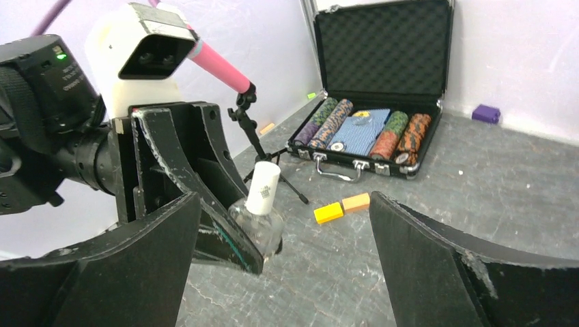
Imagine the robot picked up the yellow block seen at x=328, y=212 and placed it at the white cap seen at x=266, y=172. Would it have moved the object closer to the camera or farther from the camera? closer
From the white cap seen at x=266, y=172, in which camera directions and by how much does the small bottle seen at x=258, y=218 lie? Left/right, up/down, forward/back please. 0.6 centimetres to the left; 3.0 centimetres down; 1.0 centimetres forward
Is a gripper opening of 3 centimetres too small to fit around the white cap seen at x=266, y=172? nope
